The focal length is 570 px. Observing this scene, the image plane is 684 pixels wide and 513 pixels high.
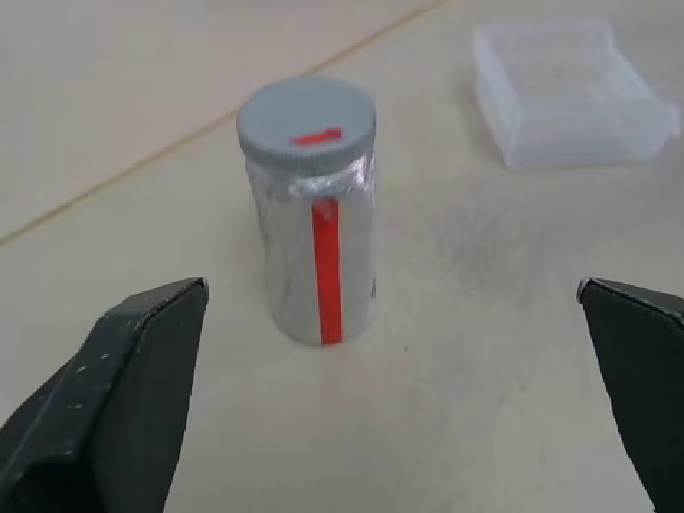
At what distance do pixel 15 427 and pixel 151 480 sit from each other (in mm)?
20

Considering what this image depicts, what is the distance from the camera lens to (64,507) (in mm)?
60

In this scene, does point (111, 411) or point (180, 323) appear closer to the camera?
point (111, 411)

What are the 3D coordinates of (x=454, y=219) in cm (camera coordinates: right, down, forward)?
(5.9, -1.9, 29.9)

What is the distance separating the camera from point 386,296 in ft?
0.875

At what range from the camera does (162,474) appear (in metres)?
0.077

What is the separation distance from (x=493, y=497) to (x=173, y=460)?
0.149 meters

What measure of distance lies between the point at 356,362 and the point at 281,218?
0.074 meters

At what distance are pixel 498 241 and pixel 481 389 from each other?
8.8cm

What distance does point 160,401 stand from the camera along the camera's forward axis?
0.254 feet

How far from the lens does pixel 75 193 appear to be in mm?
326

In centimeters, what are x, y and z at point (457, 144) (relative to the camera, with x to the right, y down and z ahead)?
(6.9, -6.7, 34.3)

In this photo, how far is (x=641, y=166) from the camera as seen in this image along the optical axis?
322 mm

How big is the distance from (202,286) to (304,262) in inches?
4.59

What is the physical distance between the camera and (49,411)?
0.204 feet

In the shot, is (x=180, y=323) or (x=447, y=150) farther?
(x=447, y=150)

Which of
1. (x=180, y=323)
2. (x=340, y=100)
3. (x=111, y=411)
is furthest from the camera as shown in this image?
(x=340, y=100)

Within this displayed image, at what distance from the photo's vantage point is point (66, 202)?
321 millimetres

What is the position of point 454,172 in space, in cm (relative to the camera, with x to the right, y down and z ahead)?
(6.4, -4.8, 32.6)

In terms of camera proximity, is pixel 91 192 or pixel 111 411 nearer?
pixel 111 411

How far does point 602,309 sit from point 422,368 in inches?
5.74

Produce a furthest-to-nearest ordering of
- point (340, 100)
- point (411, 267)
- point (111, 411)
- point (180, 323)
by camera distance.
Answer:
point (411, 267)
point (340, 100)
point (180, 323)
point (111, 411)

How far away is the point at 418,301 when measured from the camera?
0.263 m
